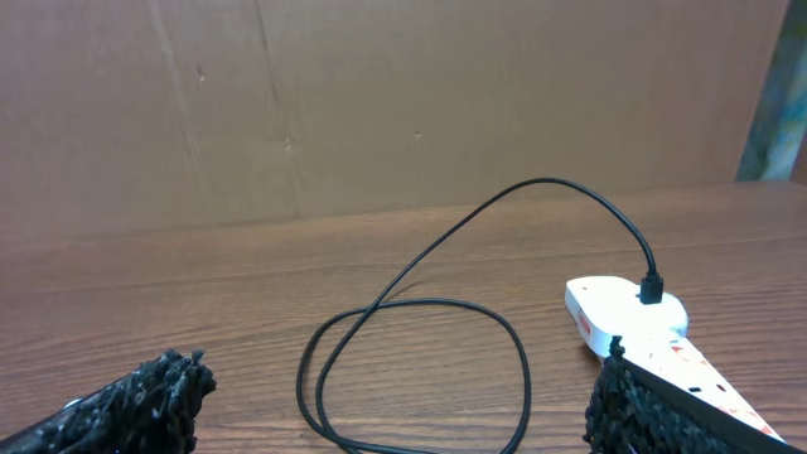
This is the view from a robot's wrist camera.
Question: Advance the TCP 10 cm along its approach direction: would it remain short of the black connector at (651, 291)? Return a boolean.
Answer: true

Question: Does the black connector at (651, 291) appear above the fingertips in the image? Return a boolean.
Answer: True.

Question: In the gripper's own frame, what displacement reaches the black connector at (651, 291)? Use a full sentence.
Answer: In the end effector's own frame, reaching the black connector at (651, 291) takes a move of 179 mm right, 93 mm down and 174 mm forward.

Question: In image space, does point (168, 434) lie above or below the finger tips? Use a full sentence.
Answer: In the 2D image, point (168, 434) is below the finger tips.

